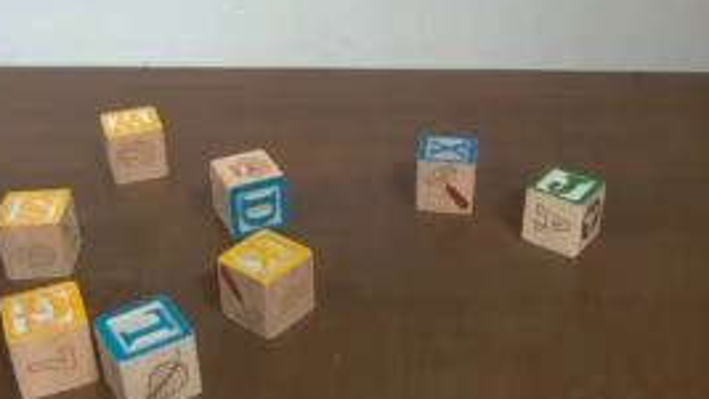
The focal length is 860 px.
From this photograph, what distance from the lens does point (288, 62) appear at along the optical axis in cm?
62.5

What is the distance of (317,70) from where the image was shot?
2.042ft

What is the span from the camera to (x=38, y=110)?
568mm

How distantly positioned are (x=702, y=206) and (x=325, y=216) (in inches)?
8.09

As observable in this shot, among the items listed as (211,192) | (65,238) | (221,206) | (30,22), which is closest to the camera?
(65,238)

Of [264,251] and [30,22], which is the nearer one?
[264,251]

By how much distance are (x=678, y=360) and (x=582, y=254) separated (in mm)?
80

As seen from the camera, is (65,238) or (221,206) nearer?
(65,238)

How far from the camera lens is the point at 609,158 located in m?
0.508

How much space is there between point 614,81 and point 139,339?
0.407m

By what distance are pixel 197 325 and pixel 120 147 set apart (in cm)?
13.9

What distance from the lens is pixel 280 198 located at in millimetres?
435

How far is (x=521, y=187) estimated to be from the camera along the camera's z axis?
1.579ft

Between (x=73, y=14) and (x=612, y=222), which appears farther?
(x=73, y=14)

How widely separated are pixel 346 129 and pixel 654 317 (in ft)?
0.766

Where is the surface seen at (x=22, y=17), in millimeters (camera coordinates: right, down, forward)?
(-233, -129, 611)

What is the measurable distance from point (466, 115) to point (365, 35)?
0.344 feet

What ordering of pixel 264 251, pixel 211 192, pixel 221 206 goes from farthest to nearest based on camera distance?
1. pixel 211 192
2. pixel 221 206
3. pixel 264 251

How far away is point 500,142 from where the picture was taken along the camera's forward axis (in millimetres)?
525

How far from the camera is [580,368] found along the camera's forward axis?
356 mm

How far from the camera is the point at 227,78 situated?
60.9 cm

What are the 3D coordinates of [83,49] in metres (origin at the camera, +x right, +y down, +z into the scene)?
(-0.194, -0.108, 0.623)

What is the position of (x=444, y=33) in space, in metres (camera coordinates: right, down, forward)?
(0.065, -0.119, 0.610)
